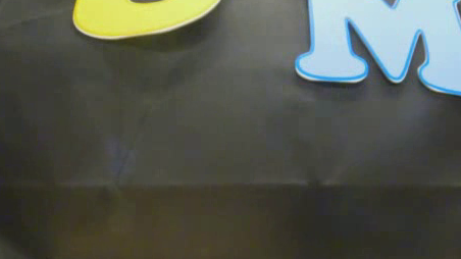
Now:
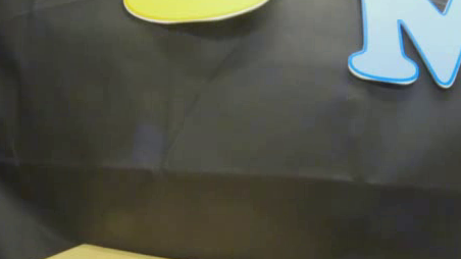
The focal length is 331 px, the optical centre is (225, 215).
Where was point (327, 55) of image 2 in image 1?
[276, 59]
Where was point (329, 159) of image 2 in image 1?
[282, 164]
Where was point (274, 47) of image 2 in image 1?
[223, 54]
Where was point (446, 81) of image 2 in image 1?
[397, 75]
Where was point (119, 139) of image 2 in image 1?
[76, 157]
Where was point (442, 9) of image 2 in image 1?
[391, 4]
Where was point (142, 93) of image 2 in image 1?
[94, 110]
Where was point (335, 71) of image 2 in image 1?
[284, 75]
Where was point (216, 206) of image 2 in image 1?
[174, 218]
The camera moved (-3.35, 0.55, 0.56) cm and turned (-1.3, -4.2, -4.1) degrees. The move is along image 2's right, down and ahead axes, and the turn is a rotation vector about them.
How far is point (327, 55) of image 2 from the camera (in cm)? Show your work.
Same point in image 1: (276, 59)
Lens distortion: too large to triangulate
Depth ≈ 51.5 cm
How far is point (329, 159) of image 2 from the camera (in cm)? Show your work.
Same point in image 1: (282, 164)
Lens distortion: too large to triangulate
Depth ≈ 55.5 cm
